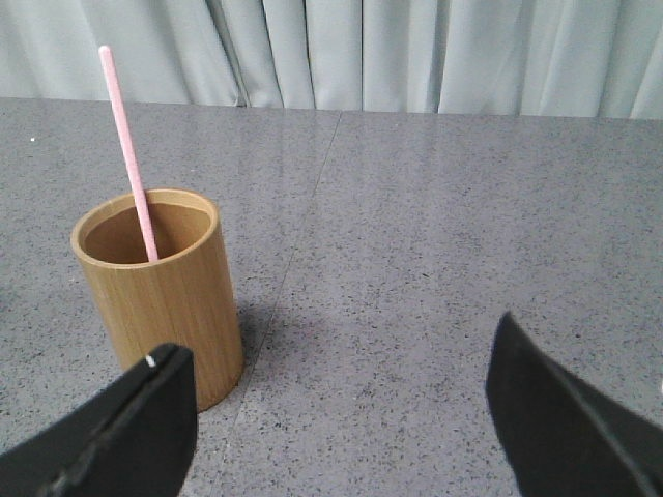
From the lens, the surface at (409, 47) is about 69.8cm away.
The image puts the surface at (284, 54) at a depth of 71.9cm.
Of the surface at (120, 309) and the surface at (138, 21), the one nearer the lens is the surface at (120, 309).
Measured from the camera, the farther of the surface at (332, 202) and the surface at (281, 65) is the surface at (281, 65).
